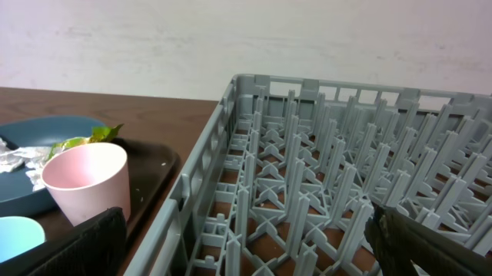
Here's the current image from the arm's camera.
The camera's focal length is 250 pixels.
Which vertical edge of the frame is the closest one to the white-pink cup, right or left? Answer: left
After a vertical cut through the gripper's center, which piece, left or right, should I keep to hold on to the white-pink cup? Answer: left
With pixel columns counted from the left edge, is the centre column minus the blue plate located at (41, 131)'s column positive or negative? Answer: positive
